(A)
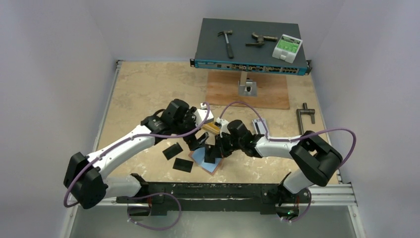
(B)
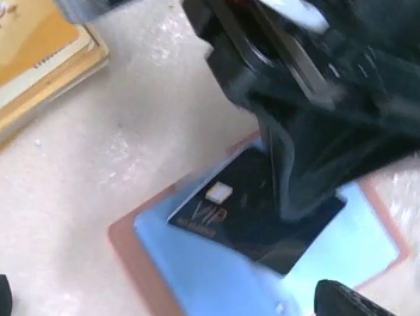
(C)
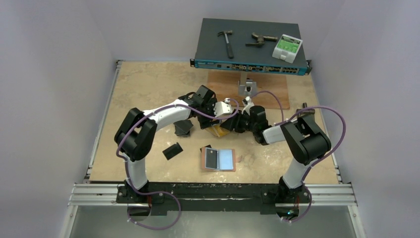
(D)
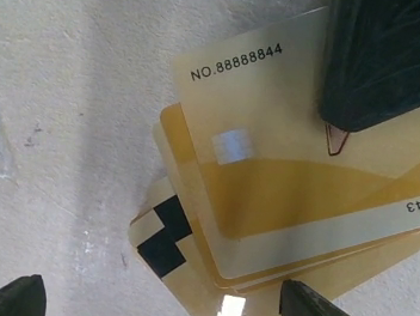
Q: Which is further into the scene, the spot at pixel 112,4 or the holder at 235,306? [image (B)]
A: the holder at 235,306
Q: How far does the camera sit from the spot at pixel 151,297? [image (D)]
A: 7 inches
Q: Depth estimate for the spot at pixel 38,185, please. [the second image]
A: 11 inches
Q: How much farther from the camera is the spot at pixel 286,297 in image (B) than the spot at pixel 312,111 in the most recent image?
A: 5 inches
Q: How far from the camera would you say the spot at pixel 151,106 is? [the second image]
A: 11 inches
